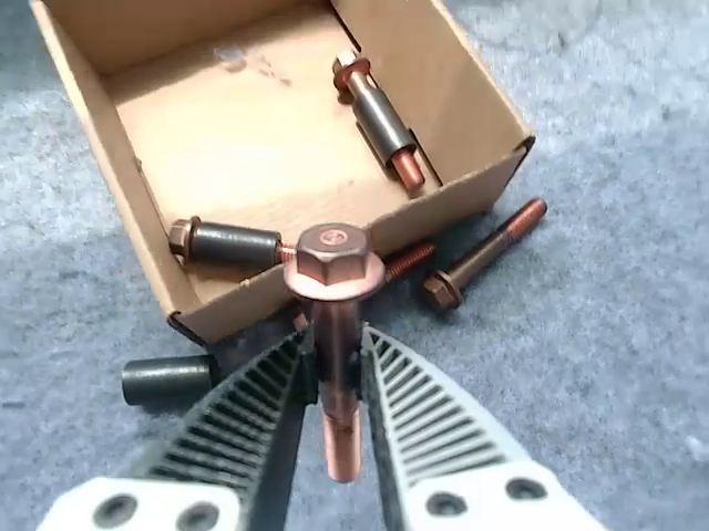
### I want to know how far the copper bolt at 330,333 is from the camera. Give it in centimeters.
11.8 cm

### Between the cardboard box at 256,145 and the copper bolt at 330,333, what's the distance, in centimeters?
15.4 cm

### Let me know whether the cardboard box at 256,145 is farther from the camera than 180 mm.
Yes

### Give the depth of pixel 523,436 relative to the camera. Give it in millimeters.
207 mm

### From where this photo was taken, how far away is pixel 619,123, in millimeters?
257 mm

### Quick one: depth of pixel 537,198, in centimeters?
23.5 cm

